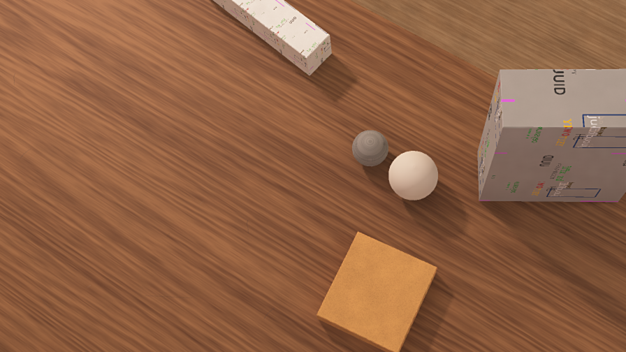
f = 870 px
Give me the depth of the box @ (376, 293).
~96.2 cm
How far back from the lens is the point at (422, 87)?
~107.2 cm
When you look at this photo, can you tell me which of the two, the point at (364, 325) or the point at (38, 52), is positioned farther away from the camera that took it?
the point at (38, 52)
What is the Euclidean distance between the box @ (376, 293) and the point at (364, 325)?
~3.8 cm
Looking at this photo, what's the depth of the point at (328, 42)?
~106.7 cm
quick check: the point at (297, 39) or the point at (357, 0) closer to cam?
the point at (297, 39)
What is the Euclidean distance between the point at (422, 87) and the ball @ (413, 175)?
~14.8 cm
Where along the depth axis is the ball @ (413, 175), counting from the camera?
~97.4 cm
